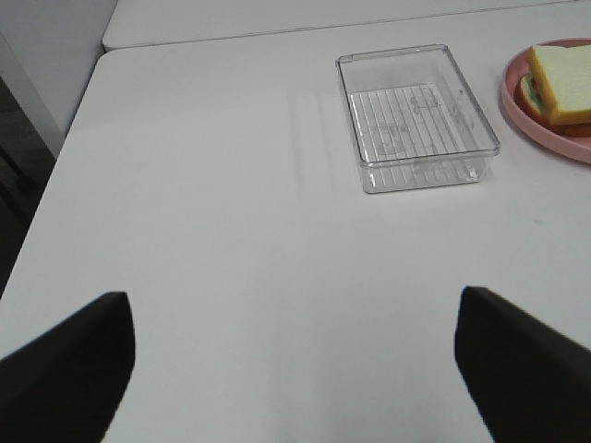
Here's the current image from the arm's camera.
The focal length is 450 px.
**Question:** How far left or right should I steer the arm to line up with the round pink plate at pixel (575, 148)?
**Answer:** Right by 28.7 cm.

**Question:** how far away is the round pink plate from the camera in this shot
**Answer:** 46.1 cm.

